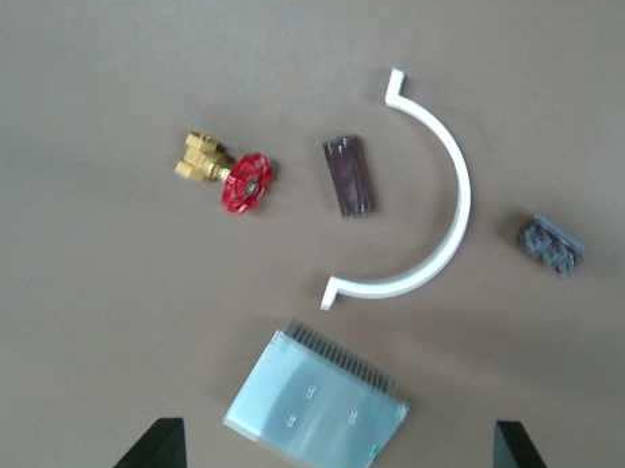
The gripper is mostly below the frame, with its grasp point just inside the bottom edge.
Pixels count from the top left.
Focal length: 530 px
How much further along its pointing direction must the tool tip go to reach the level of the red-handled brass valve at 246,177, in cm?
24.9 centimetres.

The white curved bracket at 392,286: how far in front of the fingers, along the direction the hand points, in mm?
274 millimetres.

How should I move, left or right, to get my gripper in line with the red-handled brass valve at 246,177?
Left.

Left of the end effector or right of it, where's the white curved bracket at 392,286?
Right.

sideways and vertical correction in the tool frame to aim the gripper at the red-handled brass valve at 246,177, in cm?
Left by 8.7 centimetres, then up by 9.7 centimetres.

